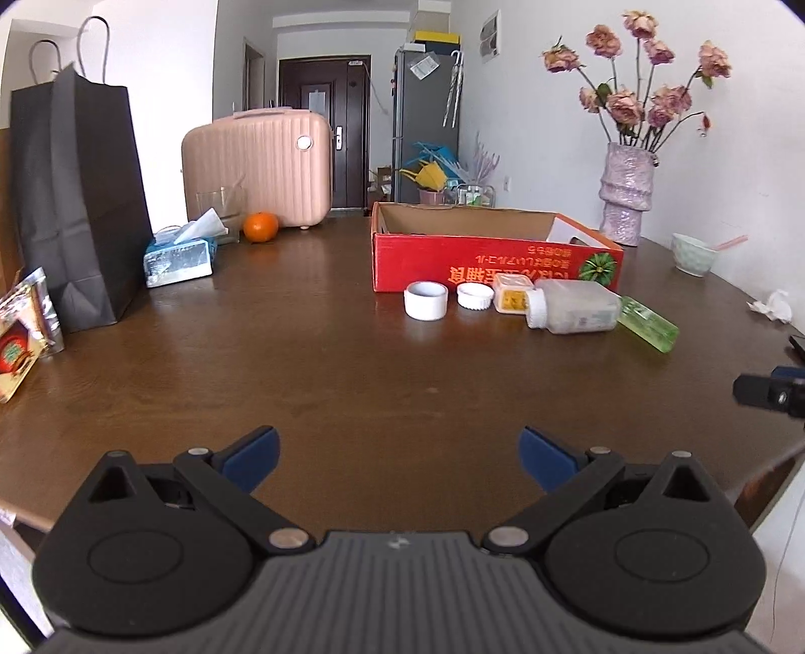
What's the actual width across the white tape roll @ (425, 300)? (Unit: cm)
4.3 centimeters
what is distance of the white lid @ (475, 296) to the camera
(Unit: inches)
15.8 inches
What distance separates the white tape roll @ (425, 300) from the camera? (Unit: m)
0.368 meters
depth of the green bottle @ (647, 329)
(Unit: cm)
34.1 centimeters
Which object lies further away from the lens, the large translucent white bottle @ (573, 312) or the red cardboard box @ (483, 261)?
the red cardboard box
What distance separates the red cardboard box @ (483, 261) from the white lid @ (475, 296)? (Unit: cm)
4.8 centimeters
